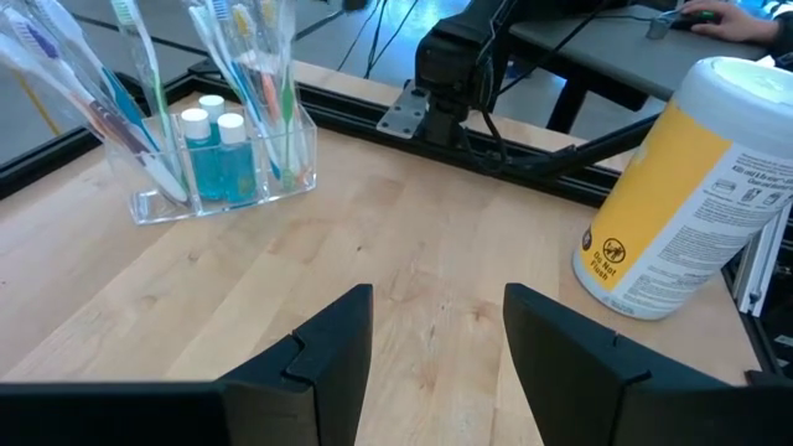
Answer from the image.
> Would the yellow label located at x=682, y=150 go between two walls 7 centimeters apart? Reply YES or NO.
YES
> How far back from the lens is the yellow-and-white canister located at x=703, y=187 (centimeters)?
28.8 centimeters
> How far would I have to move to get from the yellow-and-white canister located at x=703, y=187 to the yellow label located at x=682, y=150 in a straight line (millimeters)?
31 millimeters
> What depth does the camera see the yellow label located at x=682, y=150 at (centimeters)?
29.1 centimeters
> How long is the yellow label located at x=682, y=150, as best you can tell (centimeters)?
16.0 centimeters
